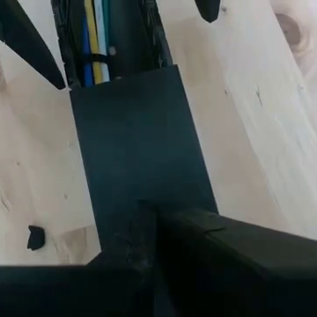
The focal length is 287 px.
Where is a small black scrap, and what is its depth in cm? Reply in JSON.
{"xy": [35, 237], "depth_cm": 16.5}
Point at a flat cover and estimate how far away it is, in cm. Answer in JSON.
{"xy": [139, 150], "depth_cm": 11.9}
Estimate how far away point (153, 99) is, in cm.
12.4
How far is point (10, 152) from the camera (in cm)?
17.8
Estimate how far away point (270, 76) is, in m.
0.17
